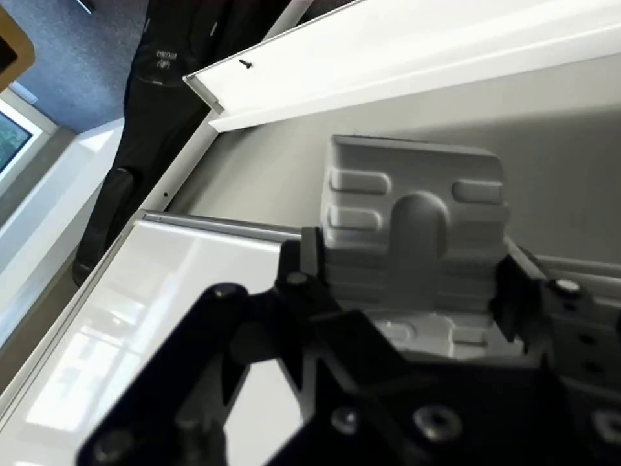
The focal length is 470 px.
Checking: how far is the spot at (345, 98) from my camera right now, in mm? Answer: I'd say 528 mm.
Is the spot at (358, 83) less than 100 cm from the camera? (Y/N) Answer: Y
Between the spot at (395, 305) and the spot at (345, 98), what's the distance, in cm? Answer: About 41.0 cm.
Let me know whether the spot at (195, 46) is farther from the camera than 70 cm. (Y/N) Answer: Y
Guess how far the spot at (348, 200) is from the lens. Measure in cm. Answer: Around 15.4 cm.
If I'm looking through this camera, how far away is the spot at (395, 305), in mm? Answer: The depth is 157 mm.
